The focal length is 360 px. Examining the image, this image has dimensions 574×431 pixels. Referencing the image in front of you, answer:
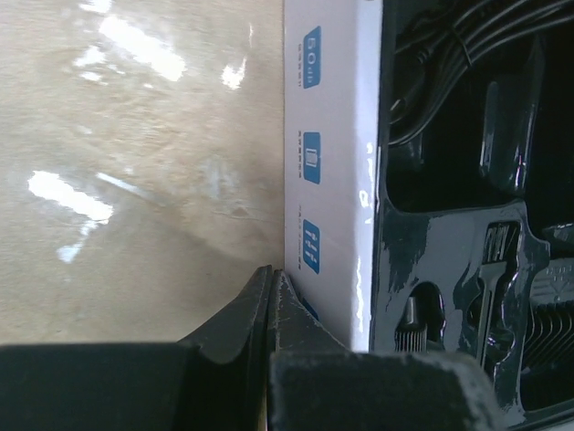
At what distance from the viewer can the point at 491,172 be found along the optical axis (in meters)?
0.14

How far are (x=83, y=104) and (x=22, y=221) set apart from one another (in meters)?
0.04

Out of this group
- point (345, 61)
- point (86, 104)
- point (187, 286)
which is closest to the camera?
point (345, 61)

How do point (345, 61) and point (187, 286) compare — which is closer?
point (345, 61)

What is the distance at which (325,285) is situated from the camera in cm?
11.3

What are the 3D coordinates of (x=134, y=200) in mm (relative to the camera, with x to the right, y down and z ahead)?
(-56, -5, 130)

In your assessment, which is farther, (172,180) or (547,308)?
(547,308)

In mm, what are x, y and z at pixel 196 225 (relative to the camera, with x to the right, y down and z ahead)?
(-35, 4, 138)

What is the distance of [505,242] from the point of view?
143 millimetres

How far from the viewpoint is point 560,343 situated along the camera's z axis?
0.521 feet

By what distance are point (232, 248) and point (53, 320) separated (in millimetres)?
71

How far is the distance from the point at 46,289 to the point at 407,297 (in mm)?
133

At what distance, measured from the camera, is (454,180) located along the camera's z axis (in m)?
0.14

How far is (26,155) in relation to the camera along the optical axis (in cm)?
11.8

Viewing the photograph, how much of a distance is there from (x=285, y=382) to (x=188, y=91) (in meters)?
0.12

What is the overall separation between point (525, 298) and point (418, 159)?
0.08 m

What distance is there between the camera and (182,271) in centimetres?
14.1

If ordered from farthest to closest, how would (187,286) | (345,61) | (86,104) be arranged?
(187,286) > (86,104) > (345,61)

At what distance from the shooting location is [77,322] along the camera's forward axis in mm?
134

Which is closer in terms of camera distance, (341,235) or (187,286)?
(341,235)

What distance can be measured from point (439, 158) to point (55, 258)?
14.7 centimetres

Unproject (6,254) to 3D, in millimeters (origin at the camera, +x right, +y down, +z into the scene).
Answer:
(-97, 13, 123)

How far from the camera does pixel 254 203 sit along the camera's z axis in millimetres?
143
